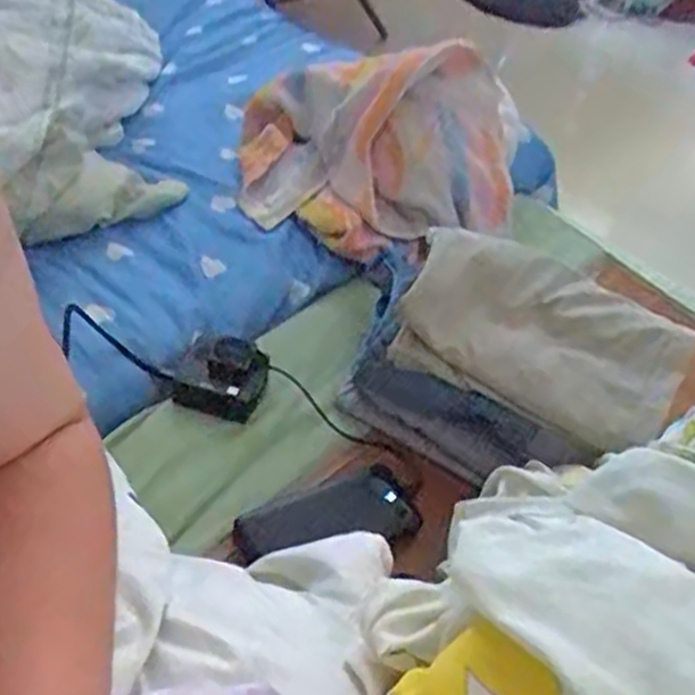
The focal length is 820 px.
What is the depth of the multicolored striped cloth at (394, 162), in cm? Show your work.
Endpoints: (237, 150), (514, 150)
Physical size ≈ 32.6 cm
Apparent size = 514 − 237 = 277 px
Distance from the camera = focal length × physical size / apparent size = 820 × 32.6 / 277 = 96.5 cm
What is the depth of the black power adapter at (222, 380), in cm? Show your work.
Endpoints: (182, 363), (265, 389)
Physical size ≈ 8.4 cm
Apparent size = √((265 − 182)² + (389 − 363)²) = 87 px
Distance from the camera = focal length × physical size / apparent size = 820 × 8.4 / 87 = 79.2 cm
